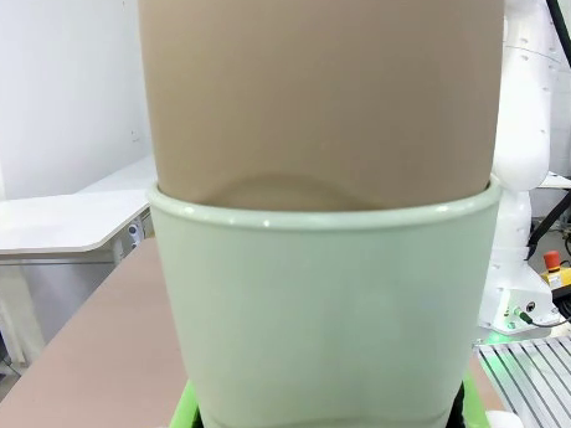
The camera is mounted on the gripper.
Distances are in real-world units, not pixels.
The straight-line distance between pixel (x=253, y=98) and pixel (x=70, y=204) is 160 centimeters.
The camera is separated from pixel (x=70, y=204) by 147 centimeters.
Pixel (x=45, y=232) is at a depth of 116 centimeters.
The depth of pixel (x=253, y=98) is 7 centimeters.
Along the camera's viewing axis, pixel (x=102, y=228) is 116 centimeters out.
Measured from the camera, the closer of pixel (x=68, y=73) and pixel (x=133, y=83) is pixel (x=68, y=73).
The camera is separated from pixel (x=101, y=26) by 267 centimeters.
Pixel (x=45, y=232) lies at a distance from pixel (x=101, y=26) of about 207 centimeters.
